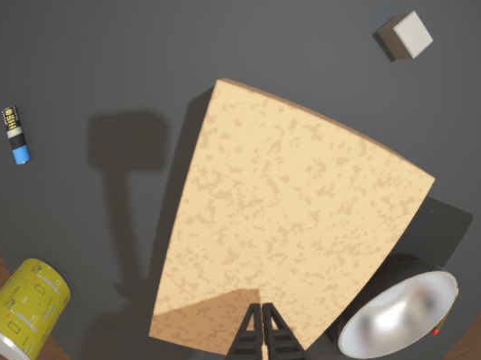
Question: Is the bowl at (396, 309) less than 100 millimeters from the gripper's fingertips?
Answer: no

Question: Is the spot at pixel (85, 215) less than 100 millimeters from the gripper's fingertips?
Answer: no

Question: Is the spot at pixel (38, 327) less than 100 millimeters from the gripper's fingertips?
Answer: no

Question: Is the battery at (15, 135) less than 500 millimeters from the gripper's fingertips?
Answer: yes

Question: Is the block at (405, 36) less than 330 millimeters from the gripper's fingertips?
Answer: yes

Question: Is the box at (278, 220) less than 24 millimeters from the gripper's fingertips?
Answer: no

